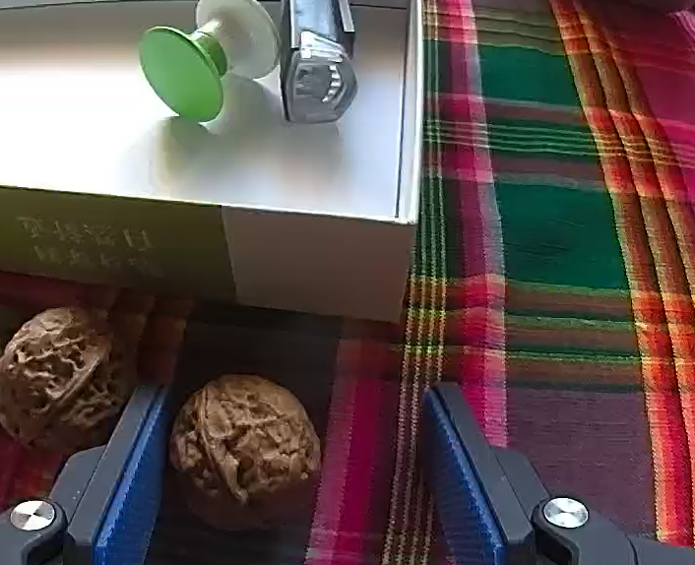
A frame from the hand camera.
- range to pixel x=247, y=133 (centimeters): 18
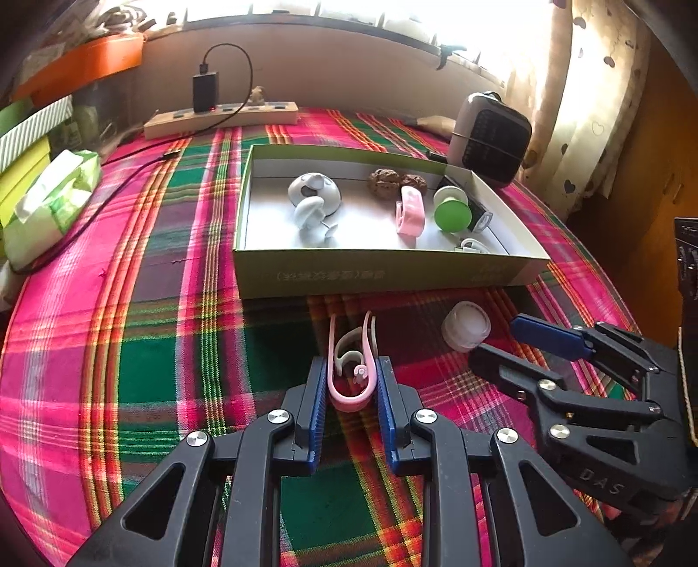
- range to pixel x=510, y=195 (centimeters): 36
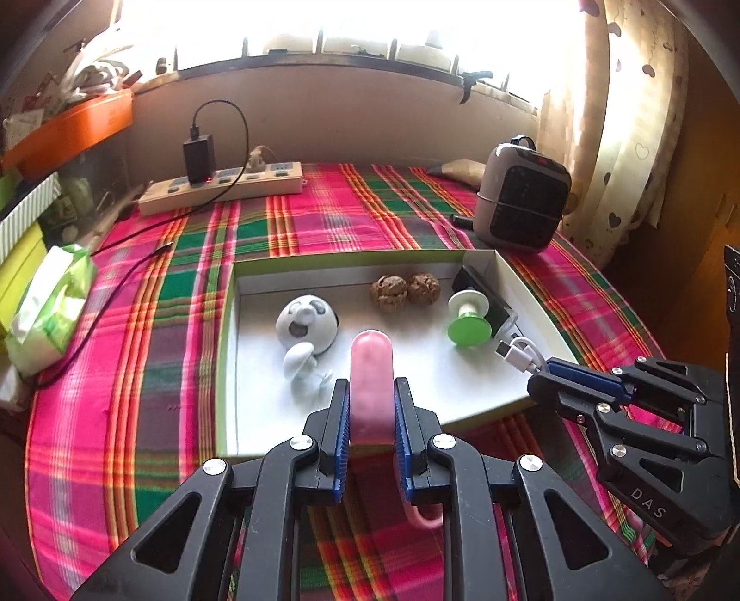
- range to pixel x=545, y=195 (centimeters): 27
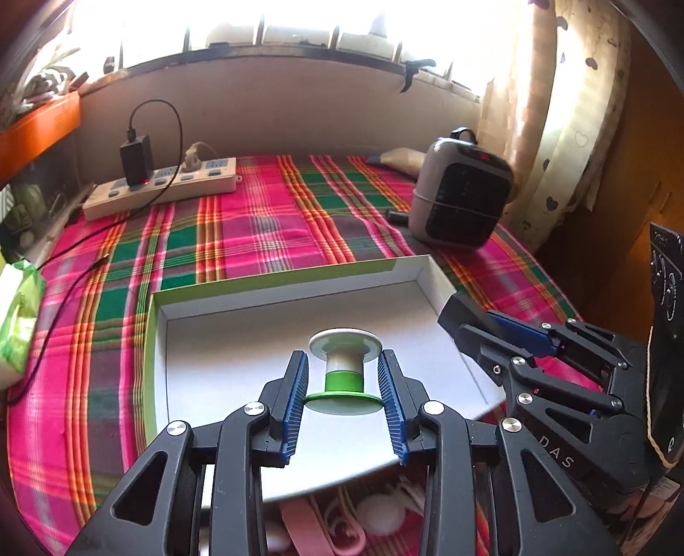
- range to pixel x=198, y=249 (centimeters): 24
